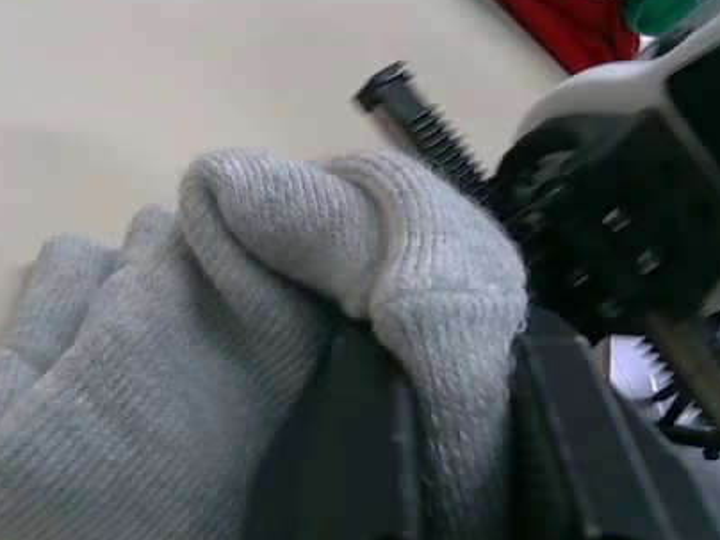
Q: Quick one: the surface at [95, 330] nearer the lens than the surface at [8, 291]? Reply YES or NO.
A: YES.
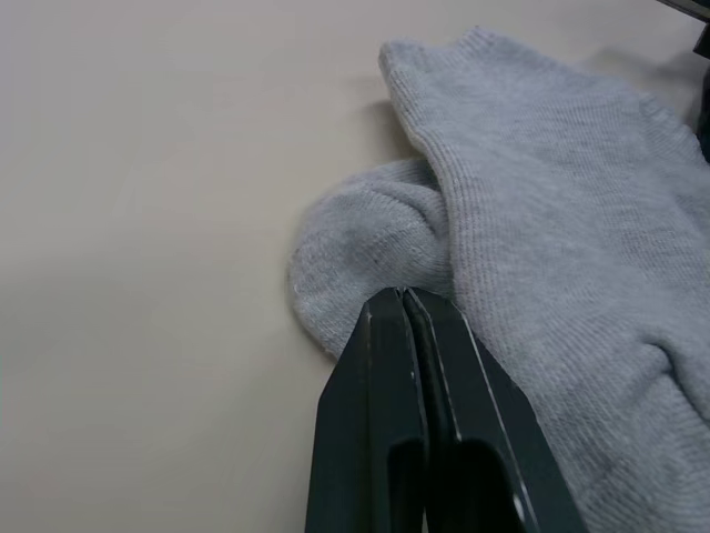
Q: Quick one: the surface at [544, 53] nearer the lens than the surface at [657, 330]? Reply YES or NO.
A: NO.
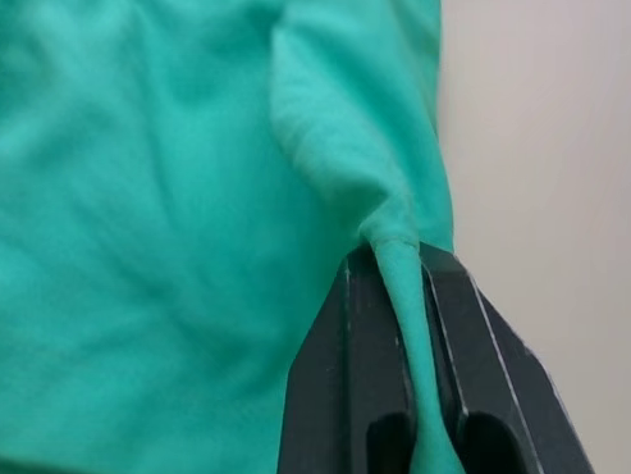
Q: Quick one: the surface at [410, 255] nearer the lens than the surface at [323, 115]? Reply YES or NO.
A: YES.
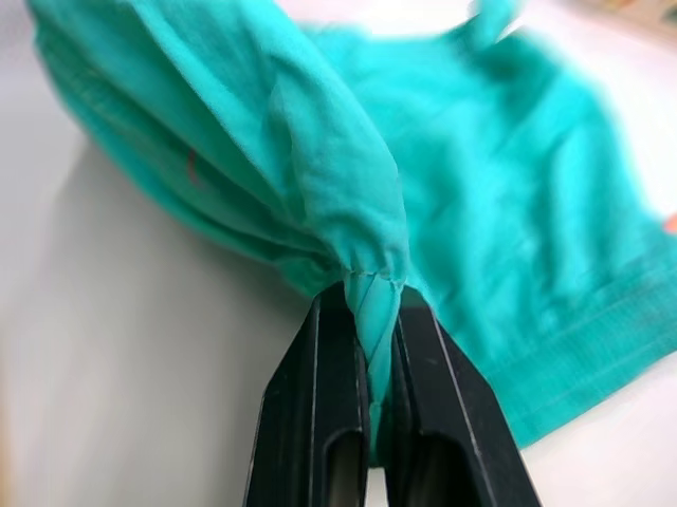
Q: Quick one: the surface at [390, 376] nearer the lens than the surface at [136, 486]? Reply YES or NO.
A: YES.
